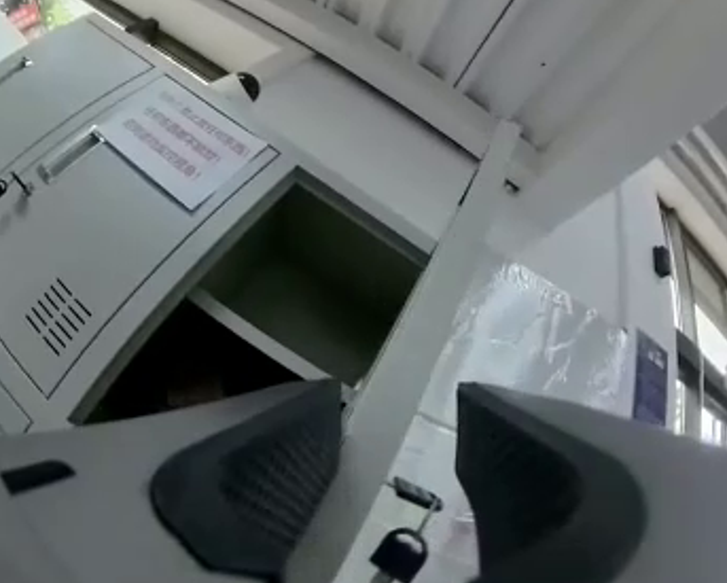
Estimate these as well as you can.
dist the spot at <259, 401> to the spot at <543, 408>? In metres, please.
They're about 0.081 m apart.
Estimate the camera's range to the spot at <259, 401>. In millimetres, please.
Looks like 92 mm.
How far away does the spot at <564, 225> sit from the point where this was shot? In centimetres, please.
That's 130.8 cm.
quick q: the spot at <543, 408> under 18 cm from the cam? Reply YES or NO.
YES
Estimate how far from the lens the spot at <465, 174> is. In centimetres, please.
It's about 122.1 cm away.
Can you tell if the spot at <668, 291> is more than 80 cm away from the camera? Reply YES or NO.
YES
